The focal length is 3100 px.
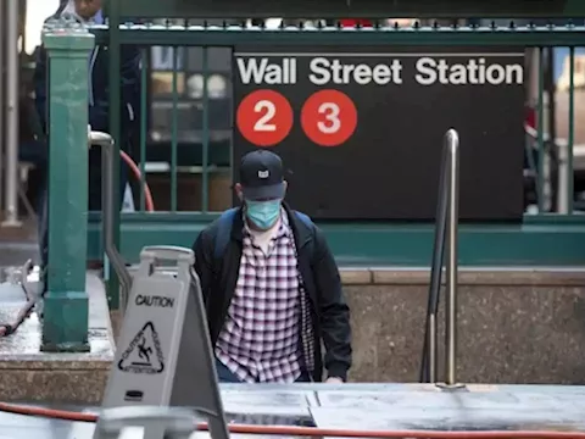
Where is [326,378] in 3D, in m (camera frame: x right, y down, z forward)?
(0.15, 0.72, 13.95)

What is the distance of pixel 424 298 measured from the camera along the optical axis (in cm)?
1626

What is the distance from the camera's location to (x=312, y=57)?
16736mm

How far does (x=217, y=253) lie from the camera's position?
13404 millimetres

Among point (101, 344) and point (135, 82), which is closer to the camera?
point (101, 344)

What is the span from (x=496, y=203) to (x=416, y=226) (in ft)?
1.51

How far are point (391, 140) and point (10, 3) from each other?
6176mm

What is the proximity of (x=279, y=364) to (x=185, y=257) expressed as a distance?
10.8 feet

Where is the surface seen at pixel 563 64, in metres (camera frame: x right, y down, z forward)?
(2.79, -1.60, 31.93)

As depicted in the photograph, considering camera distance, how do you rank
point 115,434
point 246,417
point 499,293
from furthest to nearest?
point 499,293 > point 246,417 > point 115,434

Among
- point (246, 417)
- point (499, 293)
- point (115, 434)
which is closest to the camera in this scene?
point (115, 434)

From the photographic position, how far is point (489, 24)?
1753 cm

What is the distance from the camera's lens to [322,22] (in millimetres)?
17002

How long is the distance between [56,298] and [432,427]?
1804mm

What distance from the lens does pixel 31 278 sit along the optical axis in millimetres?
17535

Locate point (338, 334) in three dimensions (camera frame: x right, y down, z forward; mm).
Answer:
(199, 501, 13510)

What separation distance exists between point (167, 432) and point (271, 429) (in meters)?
1.41

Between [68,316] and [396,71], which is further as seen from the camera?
[396,71]

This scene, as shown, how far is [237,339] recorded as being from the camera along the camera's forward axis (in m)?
13.3

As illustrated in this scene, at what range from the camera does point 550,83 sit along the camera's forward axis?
27.3m

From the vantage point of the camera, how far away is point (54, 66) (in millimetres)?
12461

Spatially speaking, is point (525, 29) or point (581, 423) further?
point (525, 29)

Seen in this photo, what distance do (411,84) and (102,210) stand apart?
363 cm
